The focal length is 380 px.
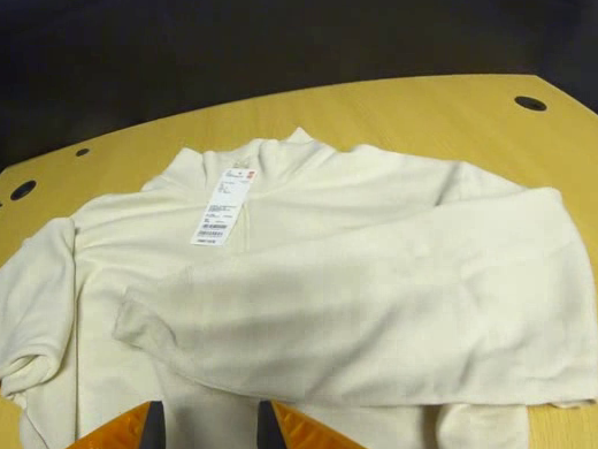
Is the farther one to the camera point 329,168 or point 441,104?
point 441,104

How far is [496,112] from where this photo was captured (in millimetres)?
492

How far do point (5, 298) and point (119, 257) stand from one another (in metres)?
0.154

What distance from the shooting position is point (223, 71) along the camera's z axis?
0.556 metres

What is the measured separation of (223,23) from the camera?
48.2 cm

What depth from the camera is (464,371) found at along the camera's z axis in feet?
0.619

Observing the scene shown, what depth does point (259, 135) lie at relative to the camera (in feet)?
1.690

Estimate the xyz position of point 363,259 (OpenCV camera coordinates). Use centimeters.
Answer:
(5.1, 3.0, 28.2)

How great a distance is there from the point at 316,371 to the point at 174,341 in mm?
102

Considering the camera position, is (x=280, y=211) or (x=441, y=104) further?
(x=441, y=104)

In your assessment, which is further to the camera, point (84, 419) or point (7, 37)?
point (7, 37)

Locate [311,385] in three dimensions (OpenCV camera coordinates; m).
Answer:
(0.012, 0.108, 0.204)

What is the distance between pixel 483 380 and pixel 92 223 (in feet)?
1.406

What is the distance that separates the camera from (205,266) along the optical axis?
289 millimetres

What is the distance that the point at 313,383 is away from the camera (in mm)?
205

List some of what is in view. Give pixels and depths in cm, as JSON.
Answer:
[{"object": "paper tag", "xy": [220, 207], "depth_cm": 38.1}]

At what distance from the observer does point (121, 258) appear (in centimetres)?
34.3

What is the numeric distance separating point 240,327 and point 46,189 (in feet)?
1.605
